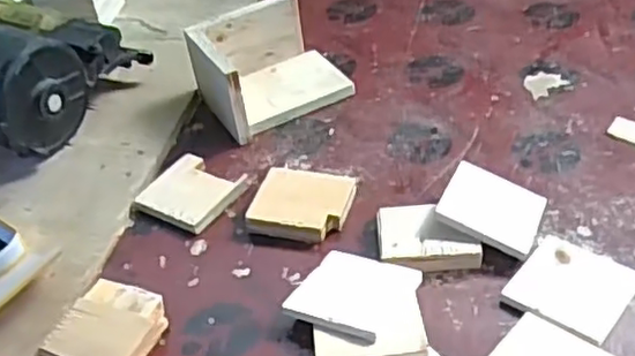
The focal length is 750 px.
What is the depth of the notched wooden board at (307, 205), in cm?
74.3
